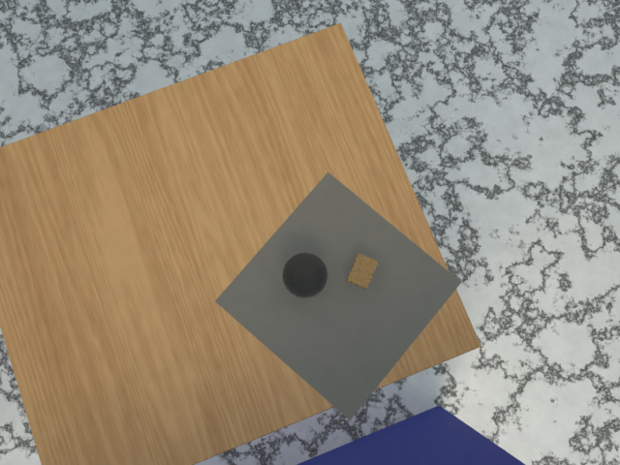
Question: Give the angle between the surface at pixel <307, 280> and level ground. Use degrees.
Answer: ~0°.

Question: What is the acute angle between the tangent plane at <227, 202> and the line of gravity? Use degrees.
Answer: ~90°.

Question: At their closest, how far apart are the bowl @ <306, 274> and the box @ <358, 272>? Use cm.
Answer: ~4.4 centimeters.

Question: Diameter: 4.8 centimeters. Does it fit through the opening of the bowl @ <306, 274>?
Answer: Yes.

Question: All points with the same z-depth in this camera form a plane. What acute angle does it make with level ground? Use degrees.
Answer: ~9°.

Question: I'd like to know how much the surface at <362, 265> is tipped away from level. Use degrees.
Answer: ~0°.

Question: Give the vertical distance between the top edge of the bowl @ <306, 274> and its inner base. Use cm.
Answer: ~4.6 centimeters.

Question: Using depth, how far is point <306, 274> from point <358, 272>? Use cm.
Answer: ~11.0 centimeters.

